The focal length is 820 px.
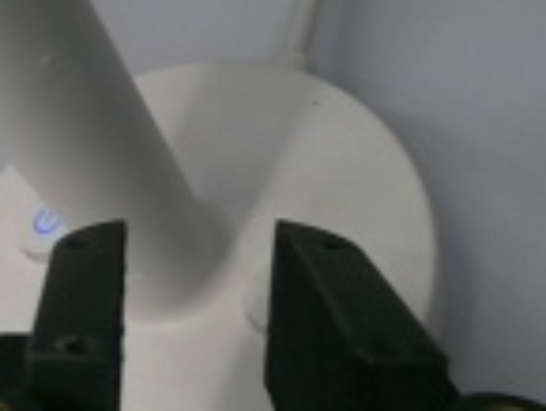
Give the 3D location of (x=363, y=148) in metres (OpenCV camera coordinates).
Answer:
(0.016, -0.011, 0.160)

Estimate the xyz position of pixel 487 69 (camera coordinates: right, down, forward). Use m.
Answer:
(0.047, -0.031, 0.198)

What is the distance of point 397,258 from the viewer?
0.15m

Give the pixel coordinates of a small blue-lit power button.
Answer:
(47, 224)

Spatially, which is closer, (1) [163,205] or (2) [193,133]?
(1) [163,205]

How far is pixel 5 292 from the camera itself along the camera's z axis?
15.9 cm

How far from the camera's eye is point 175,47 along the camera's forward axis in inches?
8.71

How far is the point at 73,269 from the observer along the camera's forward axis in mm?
83

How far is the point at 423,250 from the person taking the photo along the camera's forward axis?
148 millimetres

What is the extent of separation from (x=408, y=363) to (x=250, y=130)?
3.92 inches

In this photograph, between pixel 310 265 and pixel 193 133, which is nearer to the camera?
pixel 310 265

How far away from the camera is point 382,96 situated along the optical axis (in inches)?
7.91

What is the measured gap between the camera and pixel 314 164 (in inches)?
6.31

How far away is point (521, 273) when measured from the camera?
173 mm

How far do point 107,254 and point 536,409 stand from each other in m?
0.04

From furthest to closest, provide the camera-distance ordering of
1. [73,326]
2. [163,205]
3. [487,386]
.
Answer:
[487,386], [163,205], [73,326]

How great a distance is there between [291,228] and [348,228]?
5.1 cm
